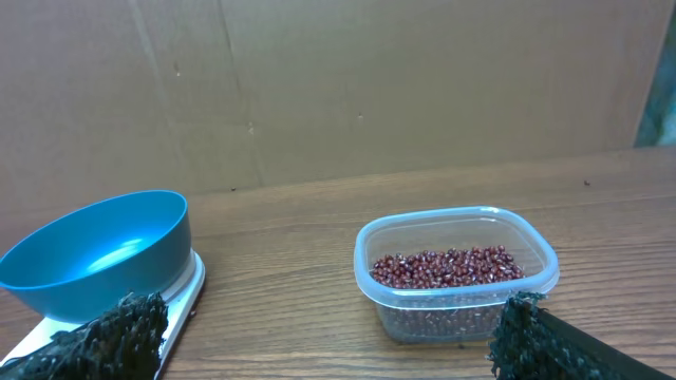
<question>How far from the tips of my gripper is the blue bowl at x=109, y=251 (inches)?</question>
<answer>About 16.3 in straight-line.</answer>
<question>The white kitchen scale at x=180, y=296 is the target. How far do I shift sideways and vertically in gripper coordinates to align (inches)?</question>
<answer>Move 6.5 in to the left and 7.1 in down.</answer>
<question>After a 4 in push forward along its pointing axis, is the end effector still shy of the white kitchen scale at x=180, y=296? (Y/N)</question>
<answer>Y.</answer>
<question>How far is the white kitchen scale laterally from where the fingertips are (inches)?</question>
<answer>6.5 in to the left or so.</answer>
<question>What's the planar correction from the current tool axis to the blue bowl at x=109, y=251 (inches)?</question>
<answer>Aligning the claw with the blue bowl at x=109, y=251 in the gripper's frame takes 10.7 in to the left and 6.6 in down.</answer>
